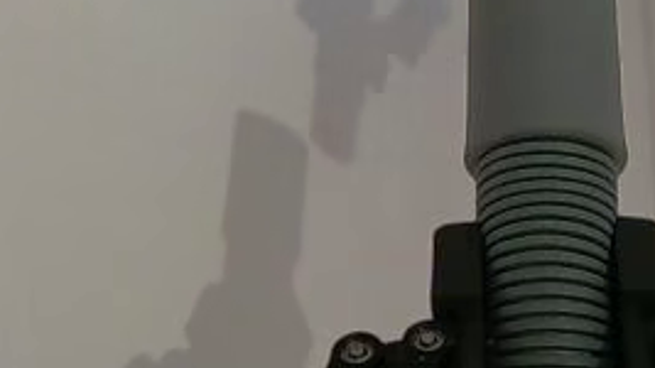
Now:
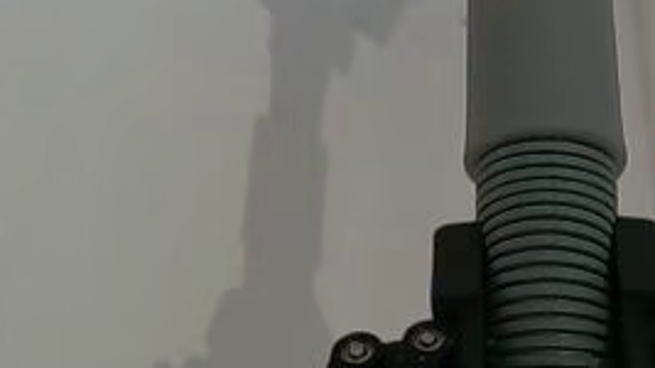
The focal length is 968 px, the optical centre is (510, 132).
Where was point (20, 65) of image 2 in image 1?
[106, 78]
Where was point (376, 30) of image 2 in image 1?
[407, 53]
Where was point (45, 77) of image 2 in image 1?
[126, 90]
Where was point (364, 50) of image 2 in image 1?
[396, 71]
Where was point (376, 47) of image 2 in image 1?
[406, 69]
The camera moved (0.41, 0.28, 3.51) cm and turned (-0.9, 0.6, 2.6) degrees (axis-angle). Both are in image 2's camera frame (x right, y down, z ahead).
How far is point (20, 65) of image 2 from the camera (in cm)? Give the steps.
Same point in image 1: (106, 78)
Lens distortion: small
Corrected for the turn = (106, 78) rotated by (0.9, -0.6, -2.6) degrees = (91, 81)
Parallax in x = 91 - 20 = 71 px
Pixels from centre = 91 - 510 = -419 px
Depth = (focal length · move right - pixels from centre · move ahead) / parallax = (968 · 0.41 - (-419) · 3.51) / 71 = (396.88 - (-1470.69)) / 71 = 1867.57 / 71 = 26.3 cm
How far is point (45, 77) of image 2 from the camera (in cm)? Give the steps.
Same point in image 1: (126, 90)
Lens distortion: small
Corrected for the turn = (126, 90) rotated by (0.9, -0.6, -2.6) degrees = (112, 92)
Parallax in x = 112 - 45 = 67 px
Pixels from centre = 112 - 510 = -398 px
Depth = (focal length · move right - pixels from centre · move ahead) / parallax = (968 · 0.41 - (-398) · 3.51) / 67 = (396.88 - (-1396.98)) / 67 = 1793.86 / 67 = 26.8 cm
